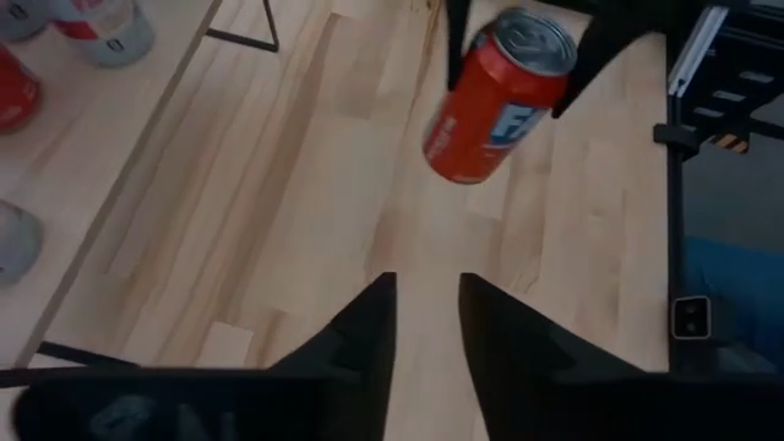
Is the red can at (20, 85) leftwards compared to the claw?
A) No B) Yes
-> B
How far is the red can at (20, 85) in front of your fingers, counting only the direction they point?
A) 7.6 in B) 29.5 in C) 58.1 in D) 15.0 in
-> A
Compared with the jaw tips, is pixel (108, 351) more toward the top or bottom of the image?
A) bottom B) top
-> A
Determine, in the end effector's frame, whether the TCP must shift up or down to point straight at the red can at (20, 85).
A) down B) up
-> B
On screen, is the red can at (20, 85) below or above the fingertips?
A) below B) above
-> B
